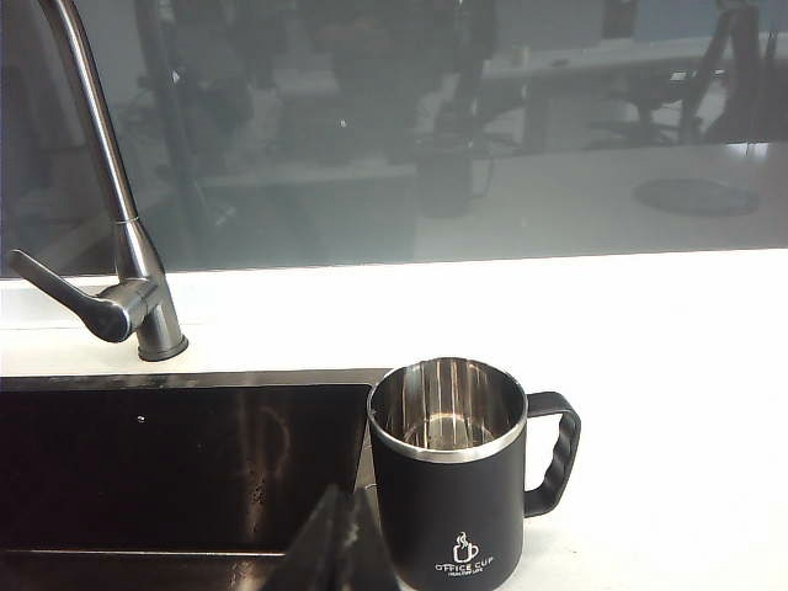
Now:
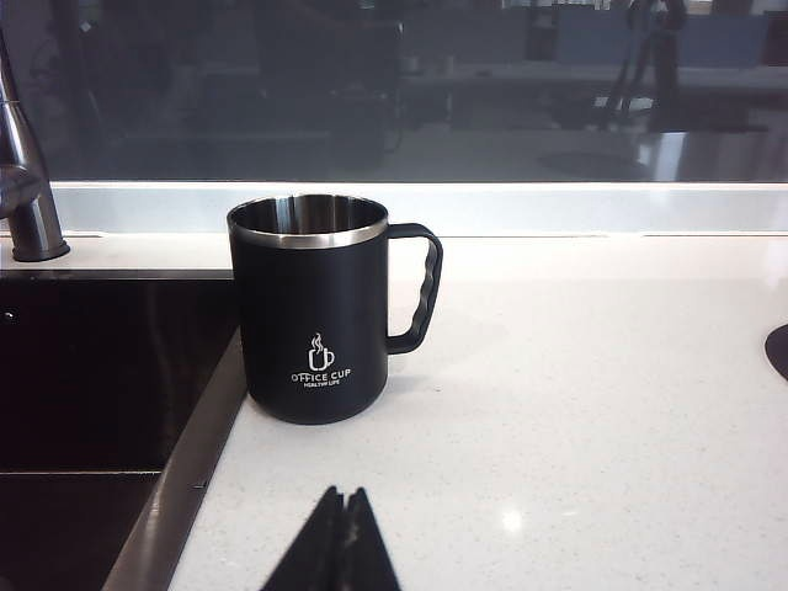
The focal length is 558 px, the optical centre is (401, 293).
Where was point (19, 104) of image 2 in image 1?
[138, 219]
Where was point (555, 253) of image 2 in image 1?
[673, 334]
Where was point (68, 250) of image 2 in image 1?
[188, 344]
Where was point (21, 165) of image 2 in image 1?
[143, 277]
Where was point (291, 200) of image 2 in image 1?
[422, 367]
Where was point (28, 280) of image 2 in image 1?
[158, 388]
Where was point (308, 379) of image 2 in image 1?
[452, 569]
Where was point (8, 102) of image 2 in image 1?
[129, 221]
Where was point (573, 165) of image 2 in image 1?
[688, 231]
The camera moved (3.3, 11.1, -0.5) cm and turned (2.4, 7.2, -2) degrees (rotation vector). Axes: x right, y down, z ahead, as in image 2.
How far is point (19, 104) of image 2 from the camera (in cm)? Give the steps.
Same point in image 1: (138, 219)
Lens distortion: small
With the camera's turn undone = (138, 219) rotated by (-2.4, -7.2, 2) degrees = (51, 227)
Shift in y = 227 - 104 = 123 px
Pixels from centre = 227 - 293 = -66 px
Depth = (focal length · move down - pixels from centre · move ahead) / shift = (558 · 11.1 - (-66) · (-0.5)) / 123 = (6193.8 - 33) / 123 = 6160.8 / 123 = 50.1 cm
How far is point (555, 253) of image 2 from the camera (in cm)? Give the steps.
Same point in image 1: (673, 334)
Lens distortion: small
With the camera's turn undone = (673, 334) rotated by (-2.4, -7.2, 2) degrees = (590, 363)
Shift in y = 363 - 253 = 110 px
Pixels from centre = 363 - 293 = 70 px
Depth = (focal length · move down - pixels from centre · move ahead) / shift = (558 · 11.1 - 70 · (-0.5)) / 110 = (6193.8 - (-35)) / 110 = 6228.8 / 110 = 56.6 cm
